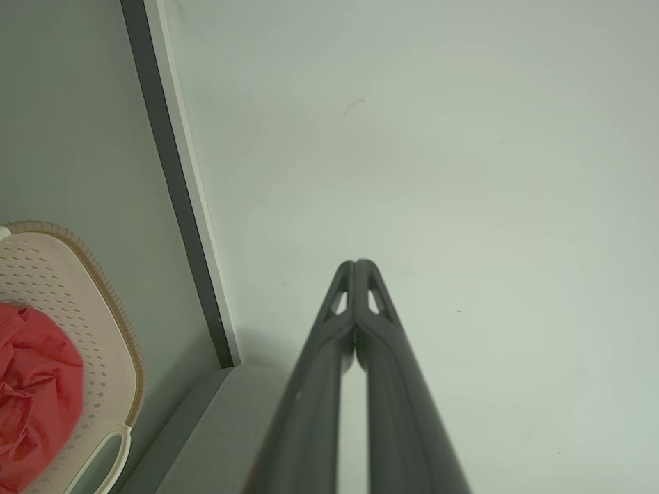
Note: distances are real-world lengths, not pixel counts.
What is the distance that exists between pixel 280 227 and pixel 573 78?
1.078 feet

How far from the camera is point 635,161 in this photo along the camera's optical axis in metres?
0.274

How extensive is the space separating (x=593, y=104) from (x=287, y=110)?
282 mm

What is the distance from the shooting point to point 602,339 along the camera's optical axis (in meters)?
0.336

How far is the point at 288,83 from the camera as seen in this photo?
34.9 cm

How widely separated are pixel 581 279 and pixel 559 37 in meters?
0.223

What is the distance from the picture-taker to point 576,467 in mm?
443

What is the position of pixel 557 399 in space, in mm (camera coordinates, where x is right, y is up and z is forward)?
(277, -185, 381)

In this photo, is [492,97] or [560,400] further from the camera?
[560,400]

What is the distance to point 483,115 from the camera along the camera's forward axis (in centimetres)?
29.9

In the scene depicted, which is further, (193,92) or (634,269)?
(193,92)

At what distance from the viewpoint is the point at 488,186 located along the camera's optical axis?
12.51 inches

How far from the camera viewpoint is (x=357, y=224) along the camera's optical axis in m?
0.381

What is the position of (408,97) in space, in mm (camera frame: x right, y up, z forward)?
(74, 138, 315)

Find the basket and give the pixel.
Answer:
(107, 323)

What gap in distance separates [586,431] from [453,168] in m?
0.388

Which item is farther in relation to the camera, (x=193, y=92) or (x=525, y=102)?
(x=193, y=92)

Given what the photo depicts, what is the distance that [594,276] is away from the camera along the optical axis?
0.315 metres
